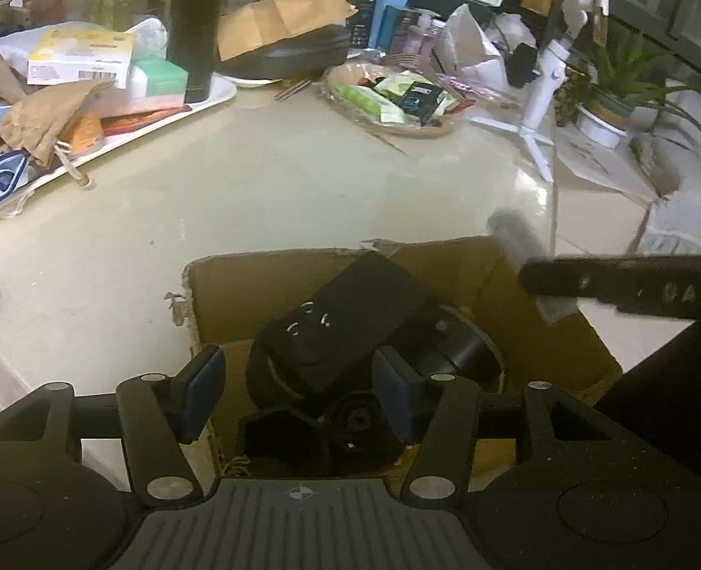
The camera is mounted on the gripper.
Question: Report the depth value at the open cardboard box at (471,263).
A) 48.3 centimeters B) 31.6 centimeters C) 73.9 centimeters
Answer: B

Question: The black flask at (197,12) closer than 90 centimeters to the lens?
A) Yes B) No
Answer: A

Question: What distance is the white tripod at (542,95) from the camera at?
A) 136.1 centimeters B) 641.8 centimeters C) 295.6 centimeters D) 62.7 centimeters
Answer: D

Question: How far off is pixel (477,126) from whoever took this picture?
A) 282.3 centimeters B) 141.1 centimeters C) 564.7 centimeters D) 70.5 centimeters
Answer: D

